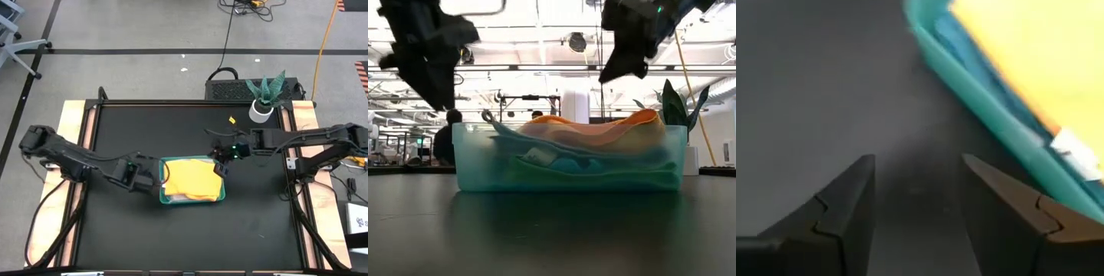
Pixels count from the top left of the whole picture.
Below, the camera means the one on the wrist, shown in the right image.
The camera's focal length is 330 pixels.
Query: What is the forward (approach-axis) distance from the jaw tips to the turquoise towel seen at column 986, row 72? Use a full sentence.
Result: Ignoring sideways offset, the turquoise towel seen at column 986, row 72 is ahead of the fingertips along the gripper's pointing direction by 6.2 cm.
Query: Teleop check — nudging the hand 6 cm forward, would it still be short of the small white tag seen at column 1075, row 154? Write 1 for yes and 0 for no.
Result: 0
Query: Across and up/down, how far is the turquoise towel seen at column 986, row 72 from where the TCP is pointing? Use a full sentence.
Result: To line the gripper up with the turquoise towel seen at column 986, row 72, it should move 3.8 cm to the right and 2.0 cm up.
Query: what's the side-to-side gap from the fingers to the small white tag seen at column 1075, row 154
Use a full sentence.
Result: To line the gripper up with the small white tag seen at column 1075, row 154, it needs to move 7.5 cm to the right.
